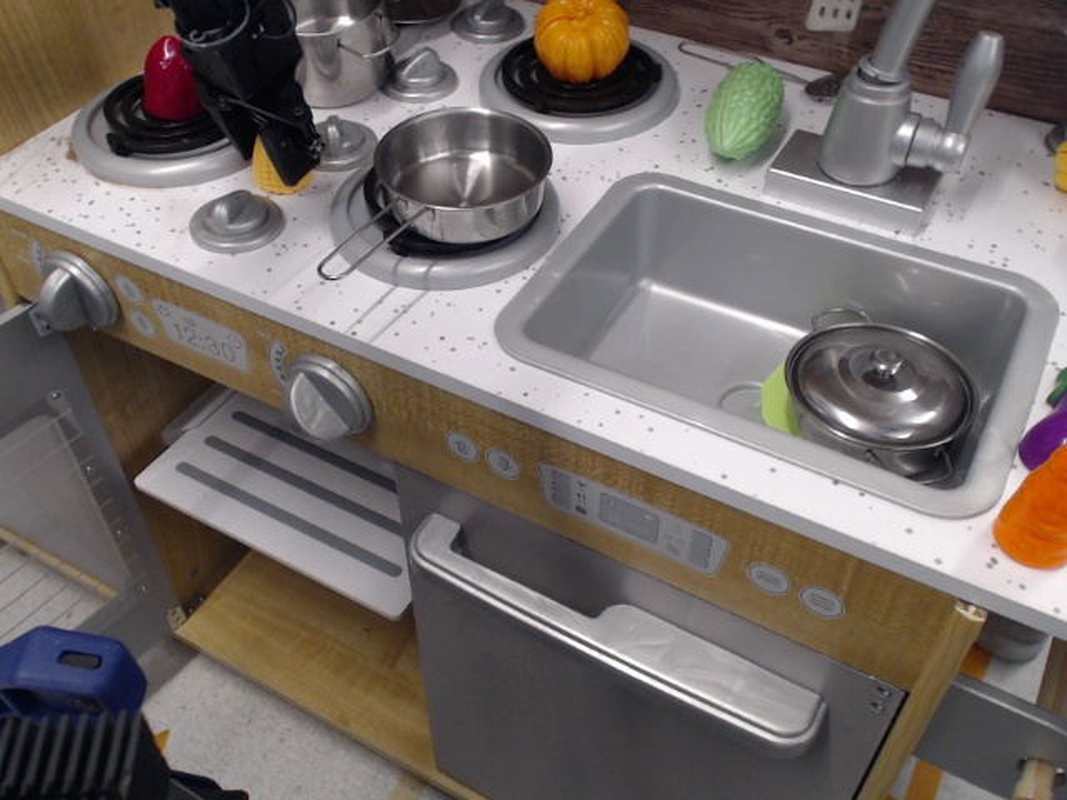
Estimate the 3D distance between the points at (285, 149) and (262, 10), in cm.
7.4
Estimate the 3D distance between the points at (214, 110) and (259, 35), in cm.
7.2
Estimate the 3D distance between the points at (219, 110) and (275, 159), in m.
0.05
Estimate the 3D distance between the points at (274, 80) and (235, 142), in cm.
6.8
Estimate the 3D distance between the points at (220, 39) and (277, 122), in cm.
5.7
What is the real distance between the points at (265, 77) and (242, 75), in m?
0.02
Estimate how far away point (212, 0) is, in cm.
50.1
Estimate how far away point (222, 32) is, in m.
0.52
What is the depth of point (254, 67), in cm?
54.5
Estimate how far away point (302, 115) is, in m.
0.55
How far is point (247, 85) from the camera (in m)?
0.55
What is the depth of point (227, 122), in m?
0.60
